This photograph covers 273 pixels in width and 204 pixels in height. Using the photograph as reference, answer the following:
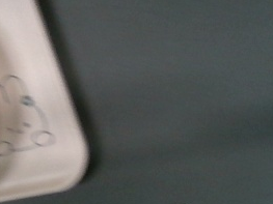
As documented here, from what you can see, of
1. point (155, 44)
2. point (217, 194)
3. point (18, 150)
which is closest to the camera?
point (155, 44)

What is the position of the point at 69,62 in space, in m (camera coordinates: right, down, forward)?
(-0.052, -0.030, 0.306)

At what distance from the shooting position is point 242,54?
281 mm

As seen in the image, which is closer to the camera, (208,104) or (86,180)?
(208,104)

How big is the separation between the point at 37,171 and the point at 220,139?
0.149 meters

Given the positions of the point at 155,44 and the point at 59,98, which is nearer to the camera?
the point at 155,44

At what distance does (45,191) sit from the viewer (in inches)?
12.90

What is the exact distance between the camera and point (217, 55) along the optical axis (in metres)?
0.284

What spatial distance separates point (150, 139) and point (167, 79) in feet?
0.158

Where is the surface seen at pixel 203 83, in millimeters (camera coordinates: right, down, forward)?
(46, -13, 291)

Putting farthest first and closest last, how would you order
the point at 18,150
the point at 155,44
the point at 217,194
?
1. the point at 18,150
2. the point at 217,194
3. the point at 155,44

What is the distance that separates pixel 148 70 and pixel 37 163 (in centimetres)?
12.3

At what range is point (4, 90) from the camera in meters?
0.322

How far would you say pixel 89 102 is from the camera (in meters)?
0.311

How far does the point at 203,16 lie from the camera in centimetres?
27.9

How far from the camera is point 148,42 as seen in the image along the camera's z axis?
290 mm

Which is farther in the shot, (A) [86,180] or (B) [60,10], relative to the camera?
(A) [86,180]

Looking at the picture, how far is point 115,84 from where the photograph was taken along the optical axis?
303 mm

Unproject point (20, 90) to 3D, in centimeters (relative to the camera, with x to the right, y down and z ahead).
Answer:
(-9.5, -0.9, 31.9)

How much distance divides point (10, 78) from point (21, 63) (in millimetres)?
16

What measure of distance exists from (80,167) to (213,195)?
10.1 centimetres

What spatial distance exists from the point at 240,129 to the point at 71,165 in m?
0.131

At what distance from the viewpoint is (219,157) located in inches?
11.93
